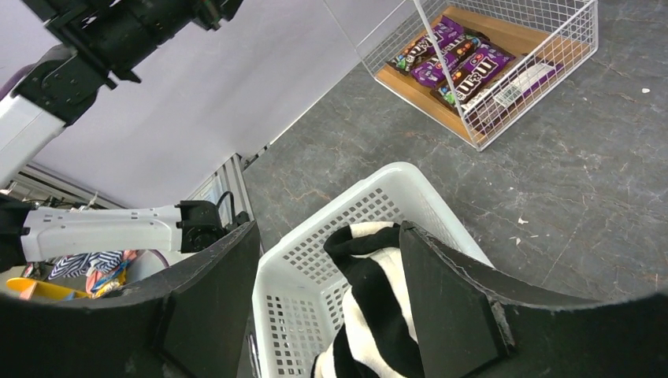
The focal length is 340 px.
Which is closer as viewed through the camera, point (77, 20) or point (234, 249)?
point (234, 249)

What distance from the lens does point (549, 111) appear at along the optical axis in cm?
44.0

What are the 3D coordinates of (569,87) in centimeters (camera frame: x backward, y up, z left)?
(-43.9, 13.3, -30.9)

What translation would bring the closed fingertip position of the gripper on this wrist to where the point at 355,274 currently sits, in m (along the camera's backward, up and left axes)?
(-0.232, -0.078, -0.028)

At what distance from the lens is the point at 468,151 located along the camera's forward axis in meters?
0.482

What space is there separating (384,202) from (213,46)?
0.508 m

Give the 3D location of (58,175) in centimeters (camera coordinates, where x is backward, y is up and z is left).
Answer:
(-73.8, 3.3, 59.9)

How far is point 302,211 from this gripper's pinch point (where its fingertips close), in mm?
475

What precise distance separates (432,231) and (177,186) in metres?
0.685

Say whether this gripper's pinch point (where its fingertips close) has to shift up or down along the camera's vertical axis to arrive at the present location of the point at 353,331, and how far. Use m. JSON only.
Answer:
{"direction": "down", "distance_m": 0.129}

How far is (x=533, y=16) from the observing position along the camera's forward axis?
20.65 inches

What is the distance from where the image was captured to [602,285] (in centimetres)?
32.5

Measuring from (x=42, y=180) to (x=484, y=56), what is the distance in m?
0.886

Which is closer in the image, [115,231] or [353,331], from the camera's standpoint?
[353,331]

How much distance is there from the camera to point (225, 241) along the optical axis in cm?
11.6

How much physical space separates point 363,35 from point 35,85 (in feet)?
2.081

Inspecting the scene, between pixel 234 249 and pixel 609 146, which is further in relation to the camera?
pixel 609 146

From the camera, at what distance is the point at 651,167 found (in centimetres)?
34.8

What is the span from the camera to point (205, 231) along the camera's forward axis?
0.551m

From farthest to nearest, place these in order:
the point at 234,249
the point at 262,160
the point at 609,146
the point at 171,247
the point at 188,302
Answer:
the point at 262,160 → the point at 171,247 → the point at 609,146 → the point at 234,249 → the point at 188,302

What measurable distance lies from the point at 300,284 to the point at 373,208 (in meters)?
0.157

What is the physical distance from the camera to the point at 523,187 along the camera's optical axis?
0.413 metres

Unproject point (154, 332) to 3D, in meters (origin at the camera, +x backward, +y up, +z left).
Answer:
(-0.061, -0.026, 0.032)

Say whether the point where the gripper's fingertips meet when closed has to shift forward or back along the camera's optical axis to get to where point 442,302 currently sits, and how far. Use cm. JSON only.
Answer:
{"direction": "back", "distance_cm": 5.7}

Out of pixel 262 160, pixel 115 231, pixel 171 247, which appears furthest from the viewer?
pixel 262 160

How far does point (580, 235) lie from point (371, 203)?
8.97 inches

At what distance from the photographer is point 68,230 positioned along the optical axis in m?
0.470
